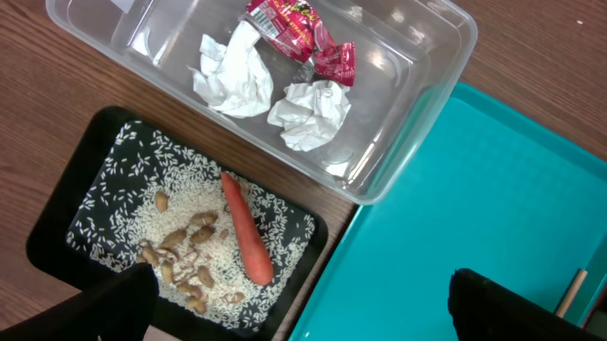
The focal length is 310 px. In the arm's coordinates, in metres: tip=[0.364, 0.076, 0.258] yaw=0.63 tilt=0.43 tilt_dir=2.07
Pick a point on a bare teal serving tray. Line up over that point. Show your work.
Bare teal serving tray: at (491, 207)
Spot straight below the gripper: (290, 194)
Gap right in the image: about 0.241 m
Gap up in the image: about -0.015 m
Image right, in the arm's axes = (cos(yaw), sin(yaw)) = (cos(0.63), sin(0.63)) = (0.808, 0.589)
Image up, in the arm's axes = (-sin(yaw), cos(yaw)) = (-0.589, 0.808)
Move = gap right * image right + gap up * image up = 0.241 * (0.808, 0.589) + (-0.015) * (-0.589, 0.808) = (0.204, 0.130) m
Goal = tip + move = (0.364, 0.076) + (0.204, 0.130) = (0.568, 0.206) m
Distance to move = sqrt(0.204^2 + 0.130^2) = 0.242 m
Lined up before moving (within 0.02 m)? 0.242 >= 0.02, so no
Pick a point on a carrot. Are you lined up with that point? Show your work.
Carrot: at (256, 257)
Spot straight below the gripper: (290, 194)
Gap right in the image: about -0.036 m
Gap up in the image: about -0.065 m
Image right, in the arm's axes = (cos(yaw), sin(yaw)) = (cos(0.63), sin(0.63)) = (0.808, 0.589)
Image up, in the arm's axes = (-sin(yaw), cos(yaw)) = (-0.589, 0.808)
Move = gap right * image right + gap up * image up = -0.036 * (0.808, 0.589) + (-0.065) * (-0.589, 0.808) = (0.009, -0.074) m
Goal = tip + move = (0.364, 0.076) + (0.009, -0.074) = (0.373, 0.002) m
Distance to move = sqrt(0.009^2 + (-0.074)^2) = 0.075 m
Lined up (within 0.02 m)? 0.075 >= 0.02, so no
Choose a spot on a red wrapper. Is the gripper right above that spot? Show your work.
Red wrapper: at (285, 19)
Spot straight below the gripper: (290, 194)
Gap right in the image: about -0.007 m
Gap up in the image: about 0.185 m
Image right, in the arm's axes = (cos(yaw), sin(yaw)) = (cos(0.63), sin(0.63)) = (0.808, 0.589)
Image up, in the arm's axes = (-sin(yaw), cos(yaw)) = (-0.589, 0.808)
Move = gap right * image right + gap up * image up = -0.007 * (0.808, 0.589) + 0.185 * (-0.589, 0.808) = (-0.115, 0.145) m
Goal = tip + move = (0.364, 0.076) + (-0.115, 0.145) = (0.249, 0.221) m
Distance to move = sqrt((-0.115)^2 + 0.145^2) = 0.185 m
Lined up (within 0.02 m)? 0.185 >= 0.02, so no
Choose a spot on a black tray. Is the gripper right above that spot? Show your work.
Black tray: at (55, 259)
Spot straight below the gripper: (290, 194)
Gap right in the image: about -0.264 m
Gap up in the image: about -0.075 m
Image right, in the arm's axes = (cos(yaw), sin(yaw)) = (cos(0.63), sin(0.63)) = (0.808, 0.589)
Image up, in the arm's axes = (-sin(yaw), cos(yaw)) = (-0.589, 0.808)
Move = gap right * image right + gap up * image up = -0.264 * (0.808, 0.589) + (-0.075) * (-0.589, 0.808) = (-0.169, -0.216) m
Goal = tip + move = (0.364, 0.076) + (-0.169, -0.216) = (0.195, -0.140) m
Distance to move = sqrt((-0.169)^2 + (-0.216)^2) = 0.274 m
Lined up (within 0.02 m)? 0.274 >= 0.02, so no
